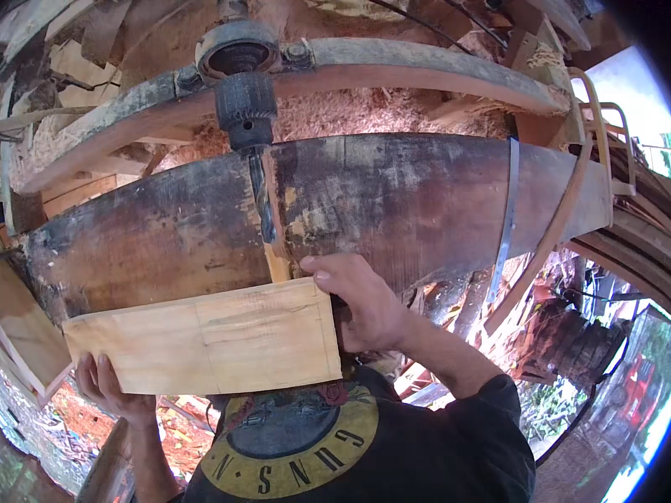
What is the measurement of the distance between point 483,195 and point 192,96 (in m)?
0.45

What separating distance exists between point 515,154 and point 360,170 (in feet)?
1.05

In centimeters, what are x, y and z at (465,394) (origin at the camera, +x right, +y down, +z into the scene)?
(20.8, 21.2, 31.6)

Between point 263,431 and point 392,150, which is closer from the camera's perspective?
point 263,431

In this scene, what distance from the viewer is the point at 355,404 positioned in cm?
26.3

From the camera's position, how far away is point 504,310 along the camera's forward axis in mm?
426

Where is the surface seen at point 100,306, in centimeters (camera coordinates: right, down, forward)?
(-34.9, 7.9, 25.9)

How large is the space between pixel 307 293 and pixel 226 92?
219mm

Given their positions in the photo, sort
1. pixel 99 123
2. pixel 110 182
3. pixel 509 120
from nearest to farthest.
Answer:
pixel 99 123 < pixel 110 182 < pixel 509 120

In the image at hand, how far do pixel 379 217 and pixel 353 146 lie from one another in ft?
0.32

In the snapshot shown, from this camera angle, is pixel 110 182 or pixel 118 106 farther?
pixel 110 182

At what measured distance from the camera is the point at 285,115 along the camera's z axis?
710 mm

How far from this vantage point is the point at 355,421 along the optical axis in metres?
0.24

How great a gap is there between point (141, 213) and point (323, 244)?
24.2 centimetres

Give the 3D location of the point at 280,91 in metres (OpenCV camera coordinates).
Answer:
(-0.069, -0.225, 0.304)

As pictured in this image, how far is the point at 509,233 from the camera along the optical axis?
0.39m

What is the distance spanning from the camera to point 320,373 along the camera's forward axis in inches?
10.15

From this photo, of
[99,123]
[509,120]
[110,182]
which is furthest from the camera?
[509,120]

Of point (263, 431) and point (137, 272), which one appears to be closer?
point (263, 431)

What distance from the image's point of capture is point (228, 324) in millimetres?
244

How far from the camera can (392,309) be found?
291 mm

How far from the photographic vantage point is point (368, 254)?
1.105ft

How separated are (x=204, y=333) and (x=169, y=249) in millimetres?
122
